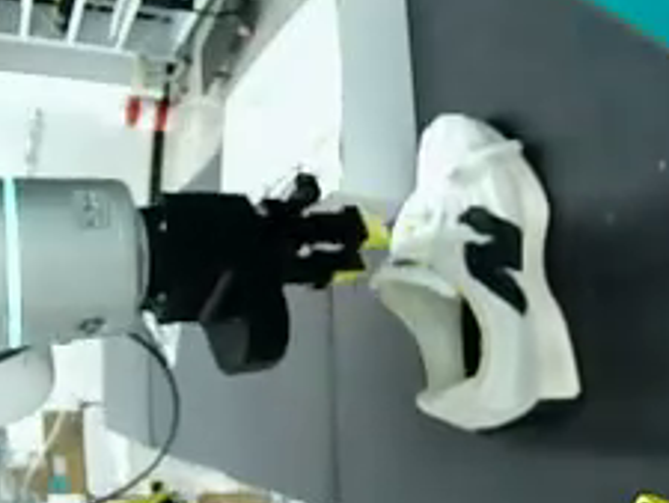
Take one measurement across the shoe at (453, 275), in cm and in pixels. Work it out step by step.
Real span ≈ 14.0 cm
Opposite edges: (377, 289), (543, 259)
Span in the image = √((543 − 377)² + (289 − 259)²) = 169 px
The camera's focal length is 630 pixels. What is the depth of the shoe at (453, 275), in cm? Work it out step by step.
Depth = focal length × real span / span in the image = 630 × 14.0 / 169 = 52.2 cm
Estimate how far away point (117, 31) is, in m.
4.408
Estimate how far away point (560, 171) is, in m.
0.517
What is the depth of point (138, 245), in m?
0.334
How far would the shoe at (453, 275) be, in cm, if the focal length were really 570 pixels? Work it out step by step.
Depth = focal length × real span / span in the image = 570 × 14.0 / 169 = 47.2 cm
